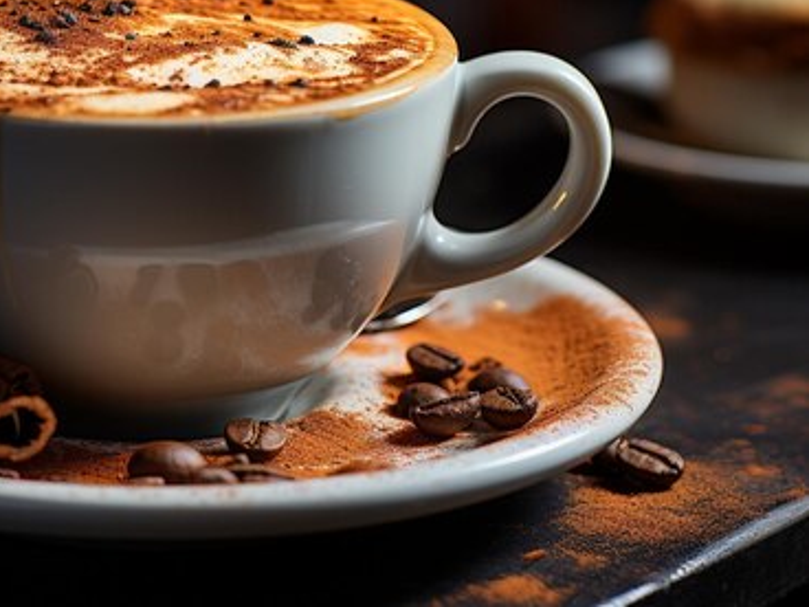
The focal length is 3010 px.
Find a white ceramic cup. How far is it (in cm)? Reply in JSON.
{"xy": [198, 234], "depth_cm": 44.5}
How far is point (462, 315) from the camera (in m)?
0.526
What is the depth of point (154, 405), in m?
0.470
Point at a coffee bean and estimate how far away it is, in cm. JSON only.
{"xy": [640, 462], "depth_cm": 48.0}
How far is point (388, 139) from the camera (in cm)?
45.2
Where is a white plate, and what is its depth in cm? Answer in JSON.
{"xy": [172, 515], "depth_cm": 41.9}
